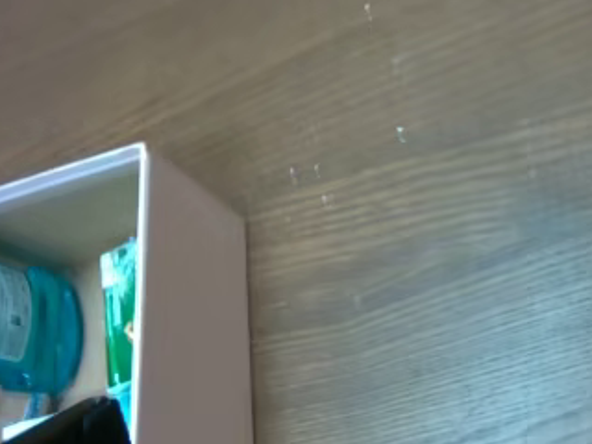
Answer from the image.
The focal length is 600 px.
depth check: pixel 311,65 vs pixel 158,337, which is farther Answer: pixel 311,65
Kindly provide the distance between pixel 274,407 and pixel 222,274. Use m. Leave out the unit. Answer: 0.080
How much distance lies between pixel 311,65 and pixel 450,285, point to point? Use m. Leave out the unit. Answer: 0.195
